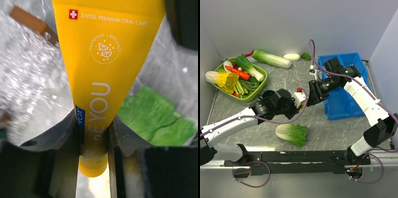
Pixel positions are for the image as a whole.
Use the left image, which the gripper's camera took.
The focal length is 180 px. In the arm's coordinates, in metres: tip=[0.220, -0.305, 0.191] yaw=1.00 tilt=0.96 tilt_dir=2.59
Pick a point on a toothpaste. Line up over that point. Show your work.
Toothpaste: at (103, 70)
Where the gripper would land: (95, 110)
Gap right in the image ~ 0.009 m
Gap up in the image ~ 0.021 m
Image right, in the arm's axes = (cos(yaw), sin(yaw)) = (cos(1.00), sin(1.00)) = (0.540, 0.841)
Image up, in the arm's axes = (-sin(yaw), cos(yaw)) = (-0.841, 0.540)
Move = gap right * image right + gap up * image up = 0.009 * (0.540, 0.841) + 0.021 * (-0.841, 0.540) = (-0.013, 0.019) m
New position = tip + move = (0.220, -0.305) + (-0.013, 0.019) = (0.207, -0.286) m
Length of the move = sqrt((-0.013)**2 + 0.019**2) = 0.023 m
Lined up already (within 0.02 m)? 0.023 >= 0.02, so no
